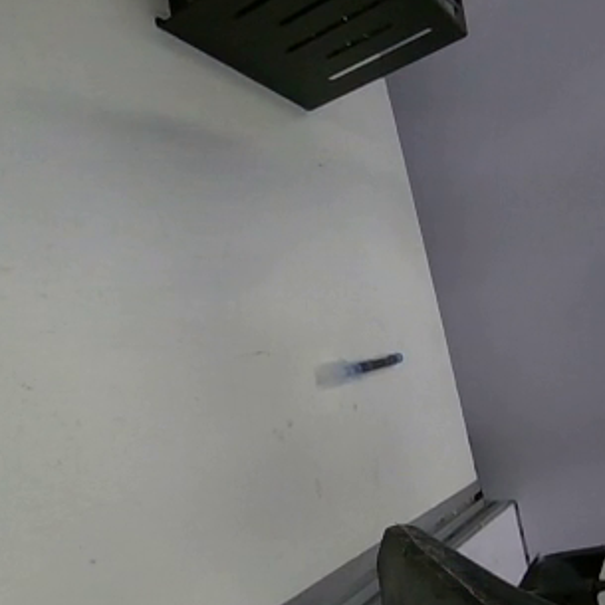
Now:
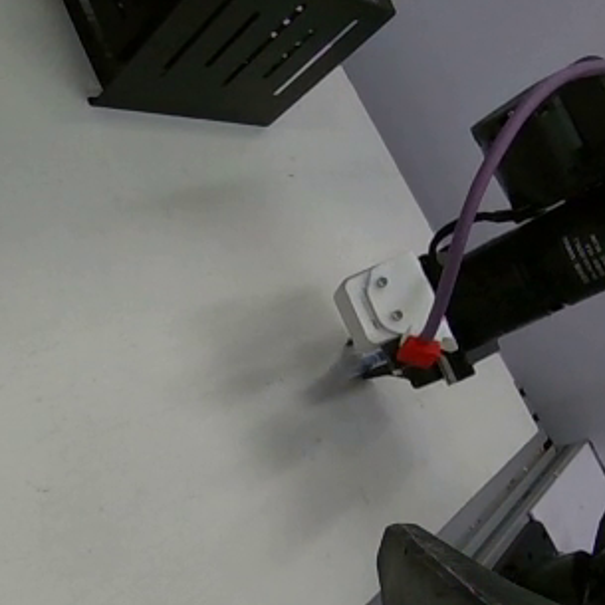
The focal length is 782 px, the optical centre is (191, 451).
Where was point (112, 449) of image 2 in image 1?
[101, 368]
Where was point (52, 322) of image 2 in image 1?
[73, 223]
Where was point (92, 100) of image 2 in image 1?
[159, 21]
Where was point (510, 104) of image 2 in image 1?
moved
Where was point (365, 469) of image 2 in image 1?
[324, 465]
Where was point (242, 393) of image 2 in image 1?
[233, 356]
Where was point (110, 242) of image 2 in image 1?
[144, 166]
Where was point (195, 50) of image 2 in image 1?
[275, 4]
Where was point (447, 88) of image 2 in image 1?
[475, 133]
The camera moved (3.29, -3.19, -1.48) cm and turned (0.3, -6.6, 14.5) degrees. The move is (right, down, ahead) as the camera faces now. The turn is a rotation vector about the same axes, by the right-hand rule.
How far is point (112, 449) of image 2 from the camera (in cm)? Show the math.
In image 1: (101, 368)
Lens distortion: small
Without the rotation = (101, 368) rotated by (-0.3, 6.6, -14.5) degrees = (173, 386)
Disparity in y = 386 - 449 = -63 px
Pixels from centre = 386 - 451 = -65 px
Depth = (focal length · move down - pixels from centre · move ahead) / disparity = (782 · (-3.19) - (-65) · (-1.48)) / (-63) = (-2494.58 - 96.2) / (-63) = -2590.78 / (-63) = 41.1 cm
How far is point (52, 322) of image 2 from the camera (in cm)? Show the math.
In image 1: (73, 223)
Lens distortion: small
Without the rotation = (73, 223) rotated by (-0.3, 6.6, -14.5) degrees = (111, 256)
Disparity in y = 256 - 322 = -66 px
Pixels from centre = 256 - 451 = -195 px
Depth = (focal length · move down - pixels from centre · move ahead) / disparity = (782 · (-3.19) - (-195) · (-1.48)) / (-66) = (-2494.58 - 288.6) / (-66) = -2783.18 / (-66) = 42.2 cm
